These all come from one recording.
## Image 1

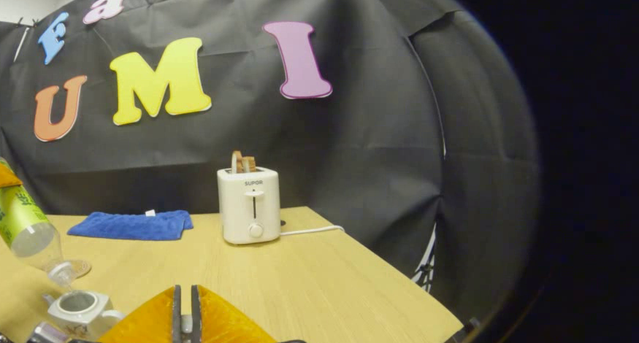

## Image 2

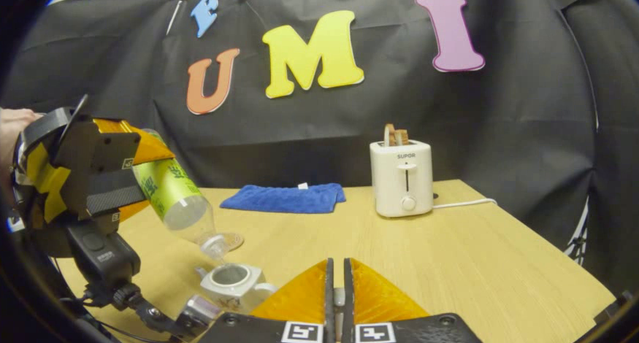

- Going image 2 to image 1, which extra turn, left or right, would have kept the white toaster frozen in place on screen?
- Left
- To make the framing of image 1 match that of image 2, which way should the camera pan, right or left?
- Left
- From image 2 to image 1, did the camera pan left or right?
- Right
